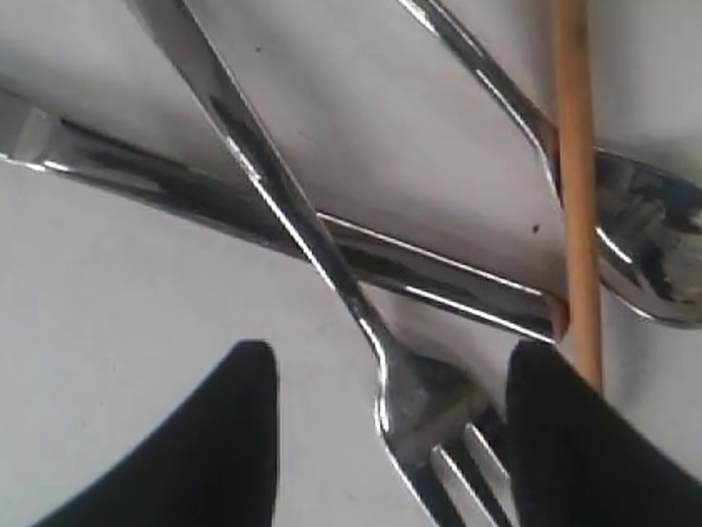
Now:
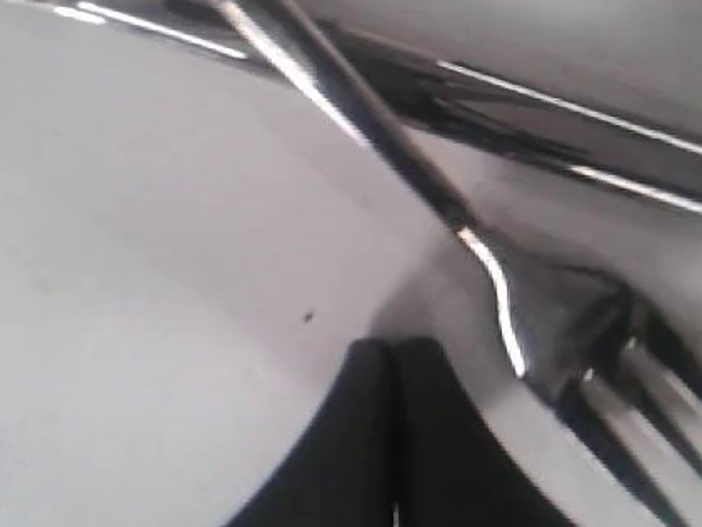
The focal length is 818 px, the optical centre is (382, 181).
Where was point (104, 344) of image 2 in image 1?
[38, 444]
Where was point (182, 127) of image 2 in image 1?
[109, 279]
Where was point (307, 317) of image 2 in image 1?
hidden
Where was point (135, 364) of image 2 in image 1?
[62, 459]
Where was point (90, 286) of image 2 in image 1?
[32, 398]
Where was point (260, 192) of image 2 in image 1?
[163, 323]
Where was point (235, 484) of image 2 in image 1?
out of view
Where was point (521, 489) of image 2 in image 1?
on the gripper
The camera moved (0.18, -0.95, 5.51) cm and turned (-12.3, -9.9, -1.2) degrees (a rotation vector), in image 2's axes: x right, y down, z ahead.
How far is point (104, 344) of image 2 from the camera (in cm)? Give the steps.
Match in image 1: (38, 444)
Lens distortion: small
Without the rotation = (38, 444) rotated by (12.3, 9.9, 1.2) degrees = (202, 246)
Disparity in x = 202 − 104 = 98 px
Pixels from centre = 202 − 382 = -180 px
Depth = (focal length × move right − pixels from centre × move ahead) / disparity = (818 × 0.18 − (-180) × 5.51) / 98 = (147.24 − (-991.8)) / 98 = 1139.04 / 98 = 11.6 cm
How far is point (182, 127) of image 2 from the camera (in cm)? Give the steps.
Match in image 1: (109, 279)
Lens distortion: small
Without the rotation = (109, 279) rotated by (12.3, 9.9, 1.2) degrees = (260, 98)
Disparity in x = 260 − 182 = 78 px
Pixels from centre = 260 − 382 = -122 px
Depth = (focal length × move right − pixels from centre × move ahead) / disparity = (818 × 0.18 − (-122) × 5.51) / 78 = (147.24 − (-672.22)) / 78 = 819.46 / 78 = 10.5 cm
